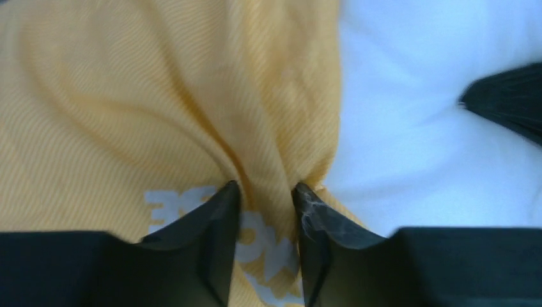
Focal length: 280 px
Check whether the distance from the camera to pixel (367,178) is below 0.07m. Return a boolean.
false
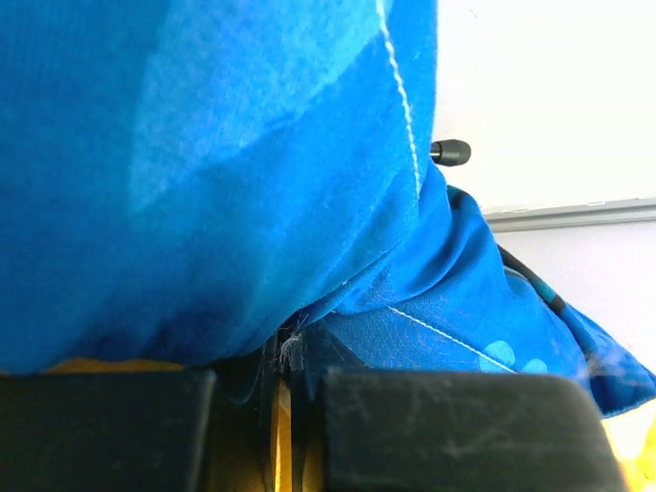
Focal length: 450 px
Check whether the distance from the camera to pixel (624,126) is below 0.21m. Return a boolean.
false
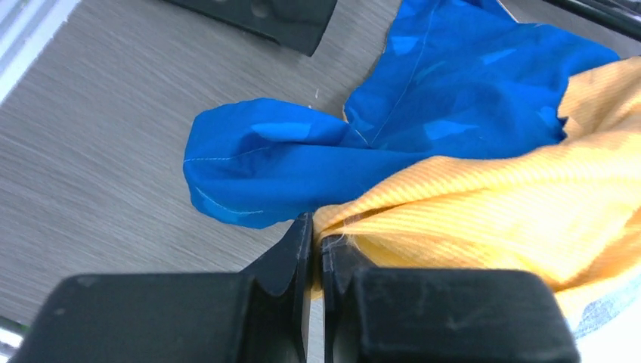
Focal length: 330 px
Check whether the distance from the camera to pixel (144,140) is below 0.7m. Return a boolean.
true
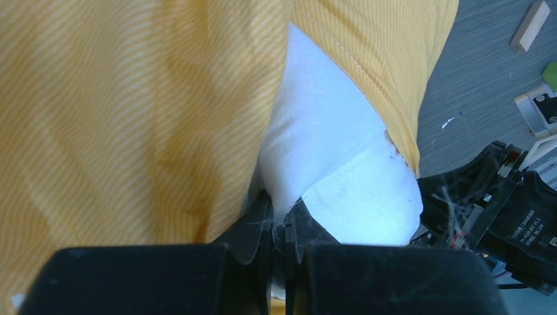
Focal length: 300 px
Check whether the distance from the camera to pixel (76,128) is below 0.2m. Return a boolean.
true
